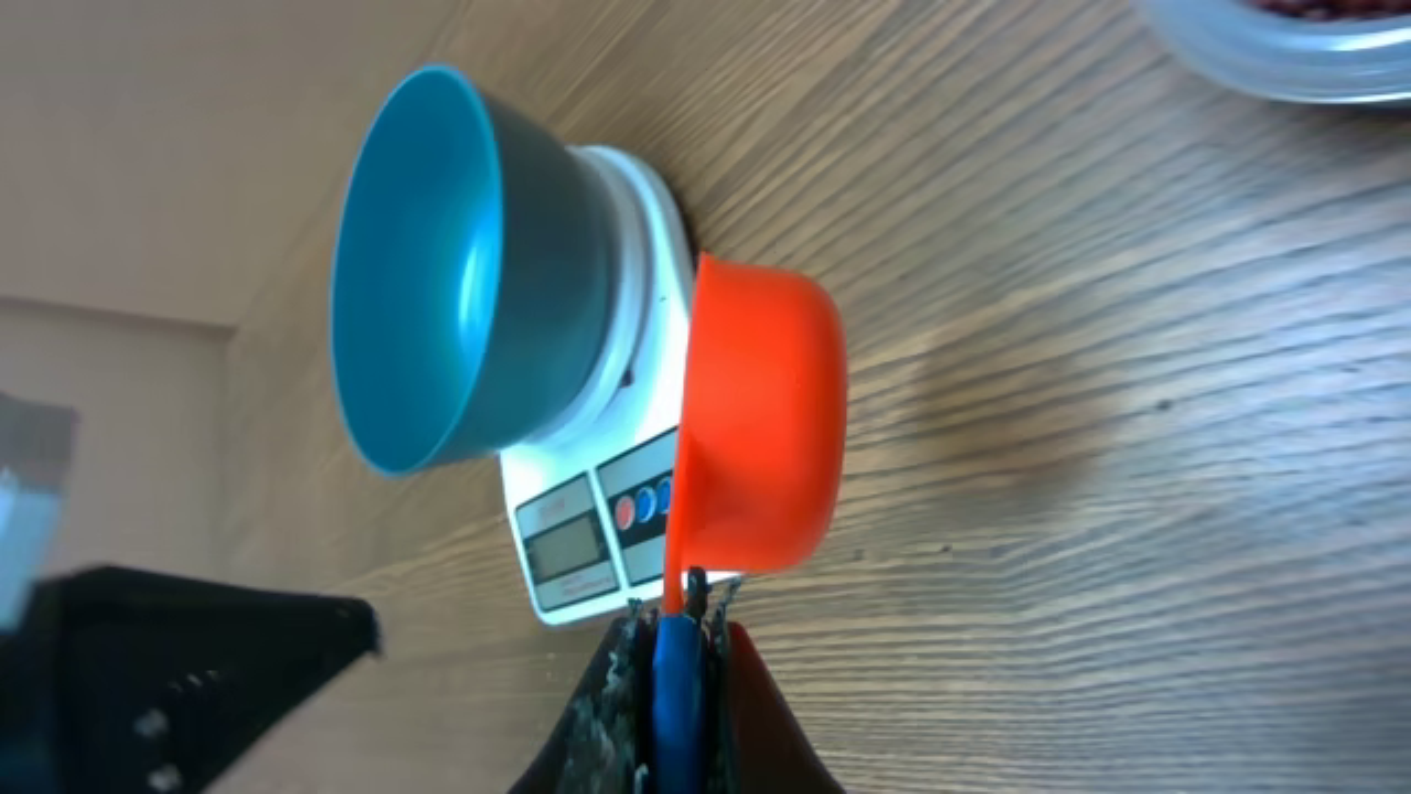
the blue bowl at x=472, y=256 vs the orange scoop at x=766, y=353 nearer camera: orange scoop
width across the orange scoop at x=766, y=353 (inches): 1.1
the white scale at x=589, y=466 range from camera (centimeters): 33.1
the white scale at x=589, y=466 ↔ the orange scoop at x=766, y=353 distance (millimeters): 221
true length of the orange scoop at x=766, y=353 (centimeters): 5.5
